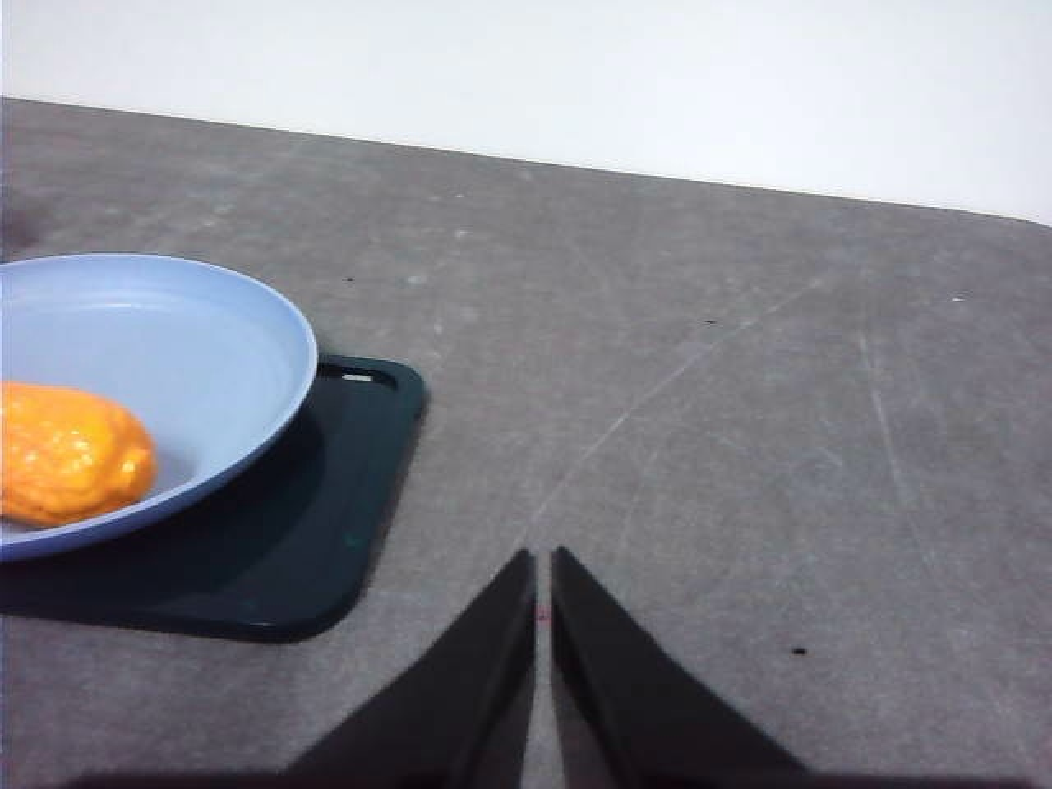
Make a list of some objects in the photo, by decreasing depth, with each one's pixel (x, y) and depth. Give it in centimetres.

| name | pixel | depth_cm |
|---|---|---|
| light blue plate | [216, 362] | 35.1 |
| black tray | [283, 549] | 26.5 |
| orange plastic food toy | [69, 454] | 23.8 |

